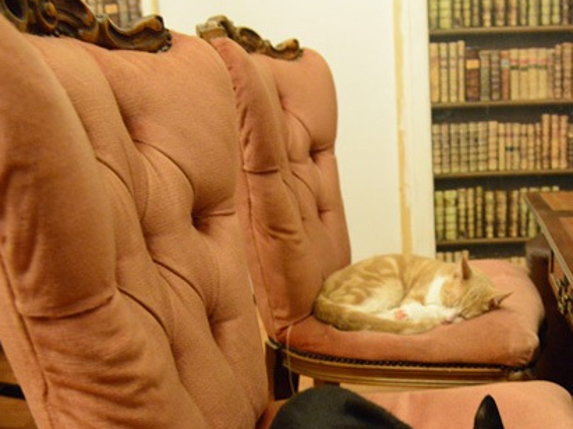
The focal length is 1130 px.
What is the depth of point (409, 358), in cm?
183.5
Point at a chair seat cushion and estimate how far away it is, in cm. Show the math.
Pixel: (444, 340)
Edges: (276, 340), (541, 318)
Size in pixels = √((541 − 276)² + (340 − 318)²) = 266 px
True size ≈ 43.5 cm
Depth = focal length × true size ÷ size in pixels = 1130 × 43.5 ÷ 266 = 184.8 cm
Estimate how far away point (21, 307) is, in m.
1.157
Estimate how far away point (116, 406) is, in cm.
120.0
